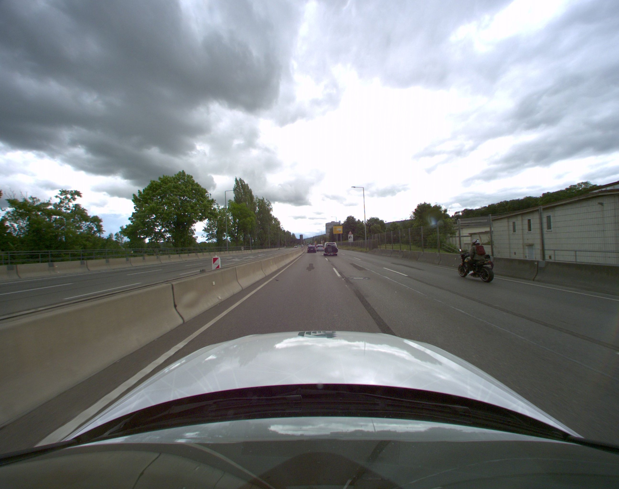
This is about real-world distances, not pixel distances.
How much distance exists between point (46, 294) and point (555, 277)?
1798cm

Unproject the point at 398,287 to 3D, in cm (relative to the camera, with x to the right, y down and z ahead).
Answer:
(299, 154, 818)

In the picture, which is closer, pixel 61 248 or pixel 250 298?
pixel 250 298

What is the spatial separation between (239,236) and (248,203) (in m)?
10.6

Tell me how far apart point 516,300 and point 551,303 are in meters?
0.67

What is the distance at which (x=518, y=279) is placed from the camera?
31.4 ft

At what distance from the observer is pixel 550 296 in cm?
644

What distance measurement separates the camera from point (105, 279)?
38.8ft

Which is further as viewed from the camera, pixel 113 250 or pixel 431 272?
pixel 113 250

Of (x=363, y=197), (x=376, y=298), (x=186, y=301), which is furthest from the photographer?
(x=363, y=197)

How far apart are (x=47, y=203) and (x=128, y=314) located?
29578mm

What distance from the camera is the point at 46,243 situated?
1756cm

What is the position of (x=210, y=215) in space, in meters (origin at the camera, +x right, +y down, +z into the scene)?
(-15.13, -4.03, 34.07)

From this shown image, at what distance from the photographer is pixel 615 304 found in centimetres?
561

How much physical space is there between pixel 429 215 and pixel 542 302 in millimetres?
31220

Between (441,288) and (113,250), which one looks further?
(113,250)

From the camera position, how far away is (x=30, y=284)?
10.8 meters

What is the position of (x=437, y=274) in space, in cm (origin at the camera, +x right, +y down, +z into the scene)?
(601, 153, 1126)

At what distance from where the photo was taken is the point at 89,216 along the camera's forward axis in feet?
66.1

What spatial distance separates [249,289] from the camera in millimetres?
8221

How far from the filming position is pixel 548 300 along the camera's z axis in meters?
6.04

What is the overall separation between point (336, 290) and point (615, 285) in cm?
810

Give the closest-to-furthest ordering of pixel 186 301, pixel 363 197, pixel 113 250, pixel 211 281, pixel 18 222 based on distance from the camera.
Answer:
pixel 186 301 < pixel 211 281 < pixel 18 222 < pixel 113 250 < pixel 363 197
